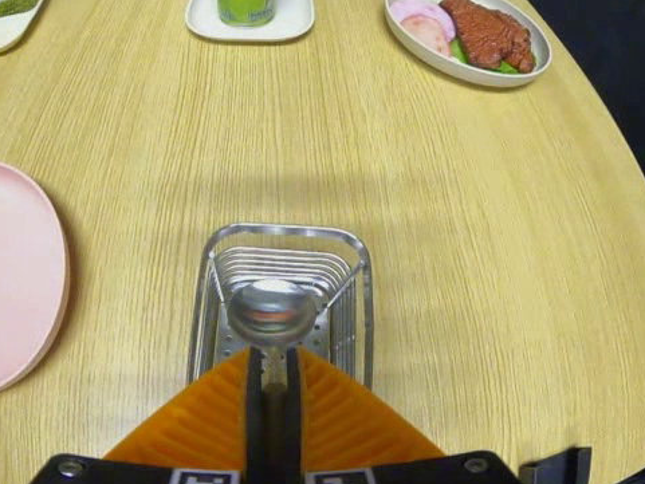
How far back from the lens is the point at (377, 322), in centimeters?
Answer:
The point at (377, 322) sits about 28.1 centimeters away.
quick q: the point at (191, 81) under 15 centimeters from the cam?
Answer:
no
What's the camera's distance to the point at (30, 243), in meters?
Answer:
0.262 meters.
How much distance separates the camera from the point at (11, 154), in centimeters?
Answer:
It's 29.8 centimeters away.
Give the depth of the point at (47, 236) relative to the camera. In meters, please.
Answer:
0.262 meters from the camera.
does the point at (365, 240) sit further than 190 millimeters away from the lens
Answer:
yes
